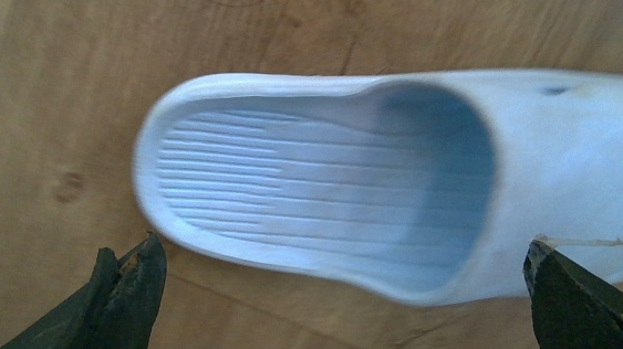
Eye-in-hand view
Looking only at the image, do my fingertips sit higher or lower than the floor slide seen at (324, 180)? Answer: lower
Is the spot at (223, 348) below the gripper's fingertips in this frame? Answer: yes
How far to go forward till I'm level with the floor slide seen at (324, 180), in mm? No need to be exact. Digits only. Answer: 84
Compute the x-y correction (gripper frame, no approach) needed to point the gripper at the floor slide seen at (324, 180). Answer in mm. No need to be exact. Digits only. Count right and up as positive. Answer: (1, -35)
